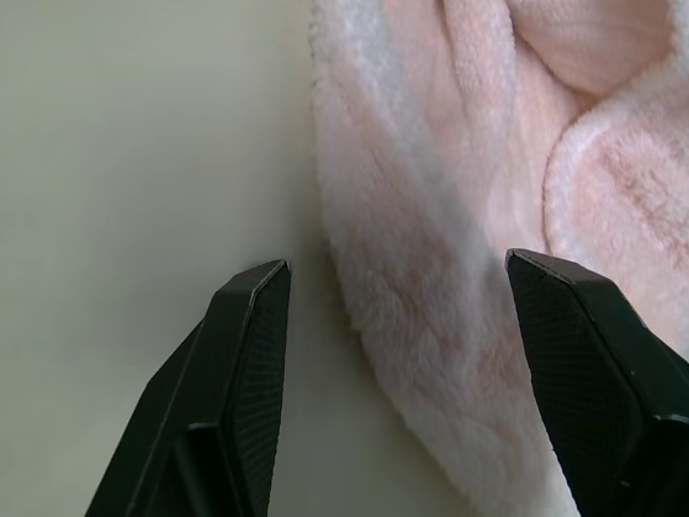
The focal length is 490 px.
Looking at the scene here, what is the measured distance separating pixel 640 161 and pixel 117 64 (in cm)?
11.5

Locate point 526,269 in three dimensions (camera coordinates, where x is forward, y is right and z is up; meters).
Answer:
(0.088, 0.033, -0.002)

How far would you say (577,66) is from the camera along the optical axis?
11.1cm

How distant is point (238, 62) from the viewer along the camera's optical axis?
9.5 centimetres

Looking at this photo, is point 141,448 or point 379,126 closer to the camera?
point 141,448

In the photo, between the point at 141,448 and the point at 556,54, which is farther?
the point at 556,54

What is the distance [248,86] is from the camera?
95 mm

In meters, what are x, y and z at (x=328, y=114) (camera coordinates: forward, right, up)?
(0.096, -0.003, 0.029)

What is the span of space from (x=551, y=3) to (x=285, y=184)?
6.9 cm

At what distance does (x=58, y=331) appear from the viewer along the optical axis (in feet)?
0.28

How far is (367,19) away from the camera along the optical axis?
3.66 inches

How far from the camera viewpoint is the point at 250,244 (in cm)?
9.6

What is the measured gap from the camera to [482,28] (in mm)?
104

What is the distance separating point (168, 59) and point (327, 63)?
1.22 inches

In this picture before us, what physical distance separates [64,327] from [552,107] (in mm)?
116

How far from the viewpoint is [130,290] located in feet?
0.30

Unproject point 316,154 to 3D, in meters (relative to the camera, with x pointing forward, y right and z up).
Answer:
(0.097, -0.006, 0.021)

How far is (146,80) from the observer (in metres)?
0.09

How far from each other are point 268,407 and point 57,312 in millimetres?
42

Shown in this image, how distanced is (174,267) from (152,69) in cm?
3.8
